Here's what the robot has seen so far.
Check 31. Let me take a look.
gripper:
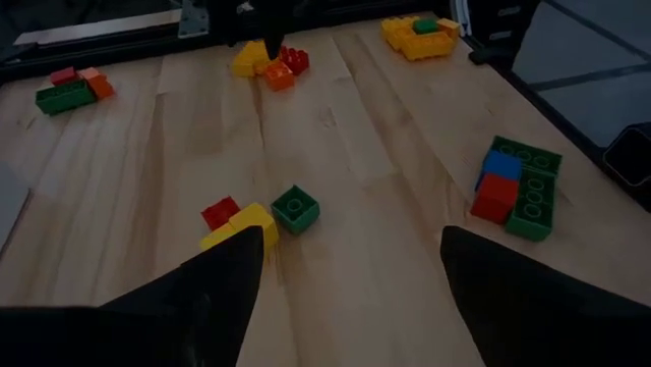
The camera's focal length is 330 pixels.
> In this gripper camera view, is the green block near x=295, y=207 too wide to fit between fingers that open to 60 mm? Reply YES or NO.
NO
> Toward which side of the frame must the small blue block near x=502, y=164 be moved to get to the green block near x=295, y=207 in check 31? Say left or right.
left
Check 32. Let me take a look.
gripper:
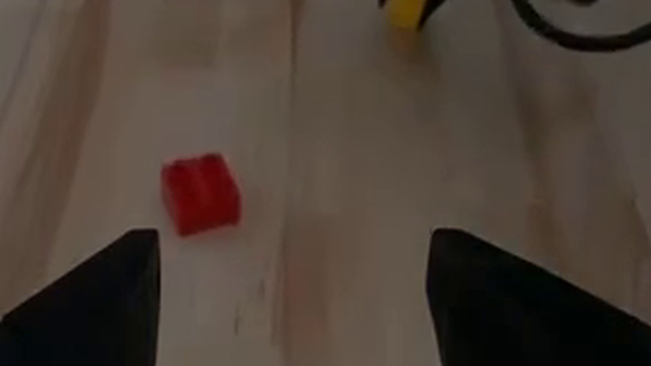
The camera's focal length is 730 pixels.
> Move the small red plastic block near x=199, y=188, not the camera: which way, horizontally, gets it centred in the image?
right
